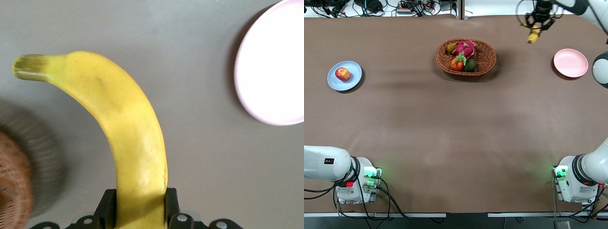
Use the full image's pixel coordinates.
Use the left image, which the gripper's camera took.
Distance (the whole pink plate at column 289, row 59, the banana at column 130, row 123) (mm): 330
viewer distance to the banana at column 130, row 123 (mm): 140
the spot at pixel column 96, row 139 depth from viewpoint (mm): 384
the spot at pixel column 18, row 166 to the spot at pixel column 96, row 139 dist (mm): 121
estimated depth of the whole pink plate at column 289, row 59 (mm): 354
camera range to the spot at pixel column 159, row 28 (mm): 336
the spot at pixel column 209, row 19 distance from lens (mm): 336
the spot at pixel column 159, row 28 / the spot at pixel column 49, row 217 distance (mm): 397
